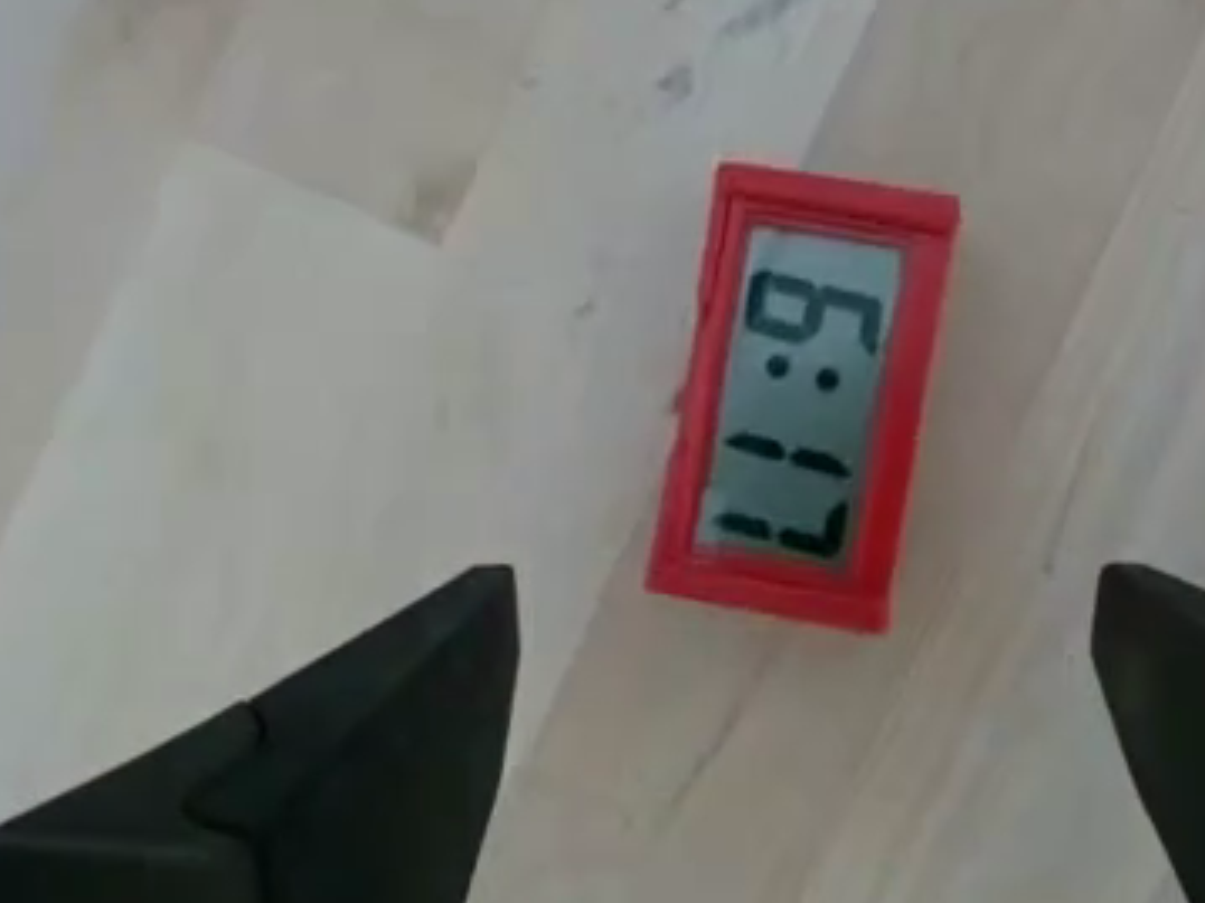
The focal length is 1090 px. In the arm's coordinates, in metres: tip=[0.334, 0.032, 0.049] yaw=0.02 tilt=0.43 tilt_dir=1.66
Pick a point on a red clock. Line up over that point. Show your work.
Red clock: at (807, 441)
Going straight down, the gripper lands at: (785, 574)
Offset right in the picture ≈ 0.003 m
Offset up in the picture ≈ 0.018 m
Picture right, in the arm's axes = (cos(yaw), sin(yaw)) = (cos(0.02), sin(0.02)) = (1.000, 0.020)
Picture up, in the arm's axes = (-sin(yaw), cos(yaw)) = (-0.020, 1.000)
Move = offset right * picture right + offset up * picture up = 0.003 * (1.000, 0.020) + 0.018 * (-0.020, 1.000) = (0.003, 0.018) m
Target = tip + move = (0.334, 0.032) + (0.003, 0.018) = (0.337, 0.050) m
Length of the move = sqrt(0.003^2 + 0.018^2) = 0.018 m
Lined up to begin with (within 0.02 m)? 0.018 < 0.02, so yes
